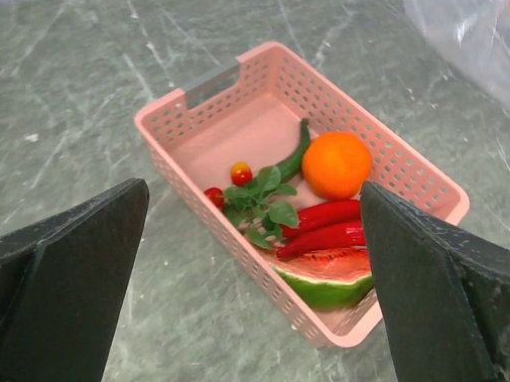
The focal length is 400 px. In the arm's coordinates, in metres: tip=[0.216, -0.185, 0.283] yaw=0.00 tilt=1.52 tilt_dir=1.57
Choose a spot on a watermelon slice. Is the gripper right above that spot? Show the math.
Watermelon slice: at (331, 278)
Where the gripper would land: (225, 337)
Offset right in the image ≈ 0.092 m
Offset up in the image ≈ 0.047 m
Image right, in the arm's axes = (cos(yaw), sin(yaw)) = (cos(0.00), sin(0.00)) = (1.000, 0.000)
Image up, in the arm's axes = (-sin(yaw), cos(yaw)) = (0.000, 1.000)
Move = offset right × image right + offset up × image up = 0.092 × (1.000, 0.000) + 0.047 × (0.000, 1.000) = (0.092, 0.047) m
New position = tip + move = (0.216, -0.185) + (0.092, 0.047) = (0.308, -0.138) m
Length of the move = √(0.092² + 0.047²) = 0.103 m
Lined up (within 0.02 m)? 0.103 ≥ 0.02, so no
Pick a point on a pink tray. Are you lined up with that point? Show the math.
Pink tray: at (241, 112)
Where the gripper would land: (225, 337)
Offset right in the image ≈ -0.001 m
Offset up in the image ≈ 0.270 m
Image right, in the arm's axes = (cos(yaw), sin(yaw)) = (cos(0.00), sin(0.00)) = (1.000, 0.000)
Image up, in the arm's axes = (-sin(yaw), cos(yaw)) = (0.000, 1.000)
Move = offset right × image right + offset up × image up = -0.001 × (1.000, 0.000) + 0.270 × (0.000, 1.000) = (-0.001, 0.270) m
New position = tip + move = (0.216, -0.185) + (-0.001, 0.270) = (0.215, 0.085) m
Length of the move = √((-0.001)² + 0.270²) = 0.270 m
Lined up (within 0.02 m)? 0.270 ≥ 0.02, so no
